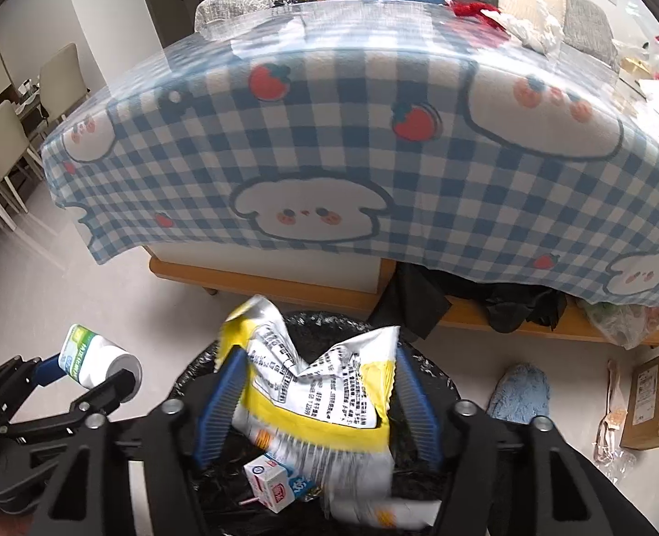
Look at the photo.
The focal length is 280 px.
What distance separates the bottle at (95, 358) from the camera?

13.1 centimetres

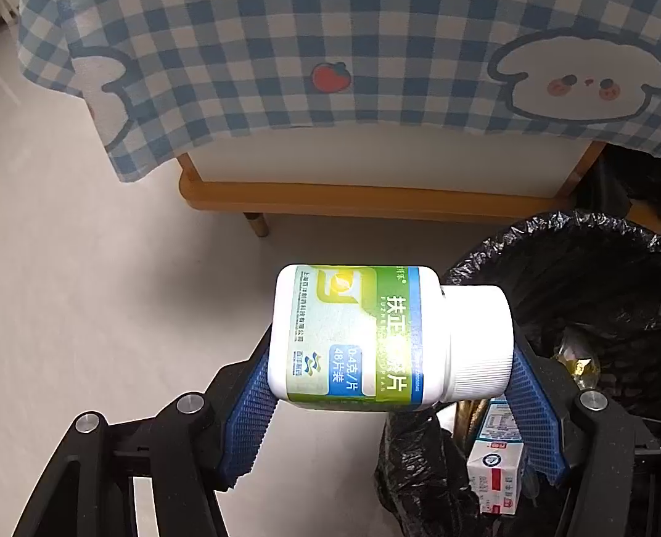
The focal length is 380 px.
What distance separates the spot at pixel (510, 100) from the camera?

20.0 centimetres

